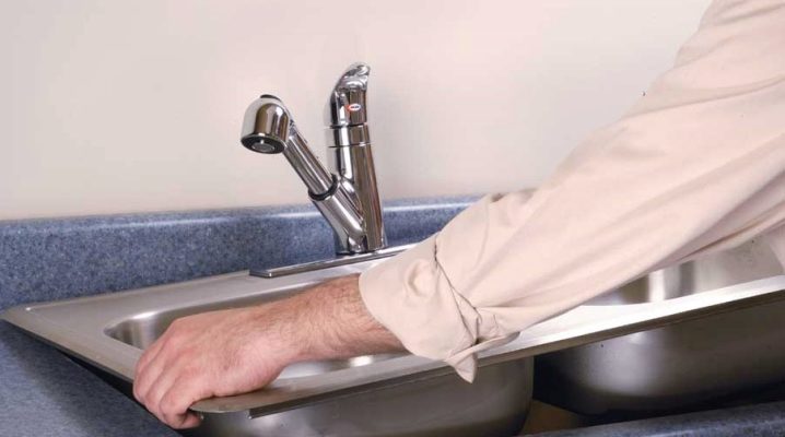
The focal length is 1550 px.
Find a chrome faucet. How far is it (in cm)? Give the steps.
Pixel: (346, 160)
Endpoints: (267, 94), (378, 249)
Size in the image = √((378 - 267)² + (249 - 94)²) = 191 px
True size ≈ 24.8 cm
Depth = focal length · true size / size in the image = 1550 · 24.8 / 191 = 201.3 cm
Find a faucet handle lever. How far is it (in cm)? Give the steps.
Pixel: (350, 97)
Endpoints: (341, 127), (360, 62)
Size in the image = √((360 - 341)² + (127 - 62)²) = 68 px
True size ≈ 8.7 cm
Depth = focal length · true size / size in the image = 1550 · 8.7 / 68 = 198.3 cm
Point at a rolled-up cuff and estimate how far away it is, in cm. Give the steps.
Pixel: (425, 308)
Endpoints: (379, 263), (476, 371)
Size in the image = √((476 - 379)² + (371 - 263)²) = 145 px
True size ≈ 13.6 cm
Depth = focal length · true size / size in the image = 1550 · 13.6 / 145 = 145.4 cm
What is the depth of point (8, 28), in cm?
194.7
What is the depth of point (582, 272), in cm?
140.5
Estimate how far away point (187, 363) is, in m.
1.495
